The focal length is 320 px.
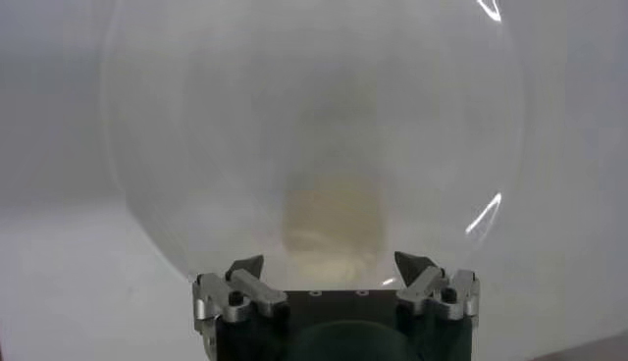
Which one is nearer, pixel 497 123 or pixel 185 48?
pixel 185 48

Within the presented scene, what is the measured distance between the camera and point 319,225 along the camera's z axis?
0.840ft

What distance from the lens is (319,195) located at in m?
0.254

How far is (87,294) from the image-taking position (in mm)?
222

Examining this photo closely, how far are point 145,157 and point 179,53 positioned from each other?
7.4 cm

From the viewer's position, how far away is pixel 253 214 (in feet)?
0.798

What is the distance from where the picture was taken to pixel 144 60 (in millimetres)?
209

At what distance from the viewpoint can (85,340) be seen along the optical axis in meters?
0.224

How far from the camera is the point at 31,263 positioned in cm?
21.2

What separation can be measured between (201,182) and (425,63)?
198 mm

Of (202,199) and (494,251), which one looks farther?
(494,251)

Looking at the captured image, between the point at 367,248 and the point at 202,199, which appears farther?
the point at 367,248

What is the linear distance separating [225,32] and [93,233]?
165 mm

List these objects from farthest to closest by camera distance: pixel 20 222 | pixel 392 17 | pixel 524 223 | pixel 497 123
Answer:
1. pixel 524 223
2. pixel 497 123
3. pixel 392 17
4. pixel 20 222

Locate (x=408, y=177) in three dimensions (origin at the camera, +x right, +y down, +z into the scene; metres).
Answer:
(0.077, -0.008, 0.270)

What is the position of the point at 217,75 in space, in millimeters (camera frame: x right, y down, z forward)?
(-69, -78, 225)

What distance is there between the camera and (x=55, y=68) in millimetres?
206

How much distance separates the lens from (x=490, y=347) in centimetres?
31.6

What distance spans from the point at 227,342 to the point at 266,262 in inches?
4.60

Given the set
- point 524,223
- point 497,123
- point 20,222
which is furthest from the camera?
point 524,223

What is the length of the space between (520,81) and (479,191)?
0.340 feet

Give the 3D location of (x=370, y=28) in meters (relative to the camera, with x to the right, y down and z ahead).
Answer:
(0.042, -0.121, 0.248)
